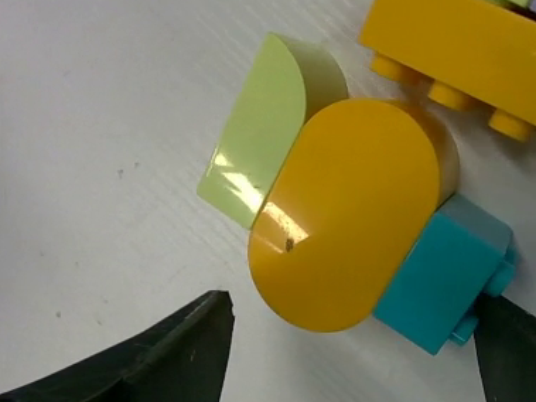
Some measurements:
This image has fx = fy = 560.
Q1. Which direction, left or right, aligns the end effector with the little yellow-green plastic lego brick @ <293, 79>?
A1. left

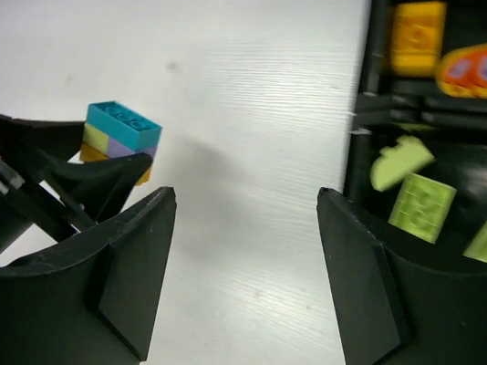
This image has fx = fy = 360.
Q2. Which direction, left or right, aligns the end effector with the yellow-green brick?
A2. left

